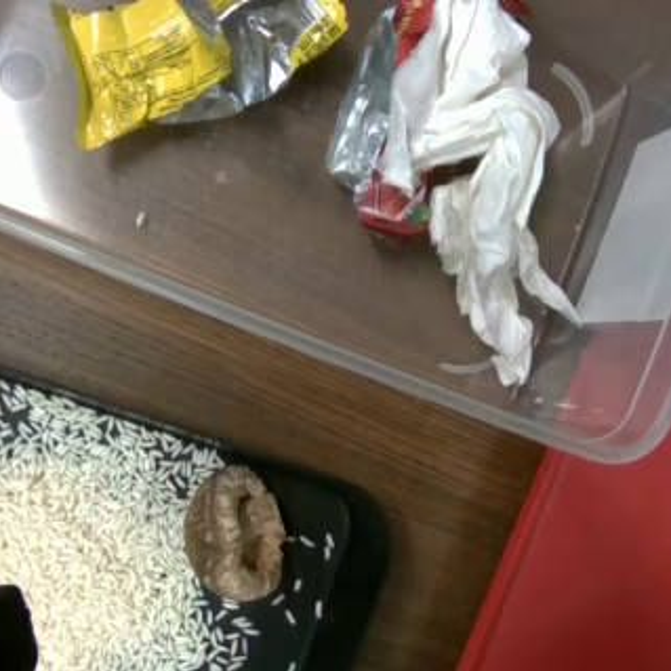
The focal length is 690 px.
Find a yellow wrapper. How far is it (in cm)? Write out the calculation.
Pixel: (146, 55)
Endpoints: (78, 75), (229, 46)
Size in the image = sqrt((229 - 78)**2 + (75 - 46)**2) = 154 px
Physical size ~ 5.6 cm
Distance = focal length * physical size / size in the image = 690 * 5.6 / 154 = 25.1 cm
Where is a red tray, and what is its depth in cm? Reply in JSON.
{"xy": [651, 529], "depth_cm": 30.8}
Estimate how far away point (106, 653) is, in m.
0.270
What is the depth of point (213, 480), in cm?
25.7
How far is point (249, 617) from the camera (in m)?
0.280
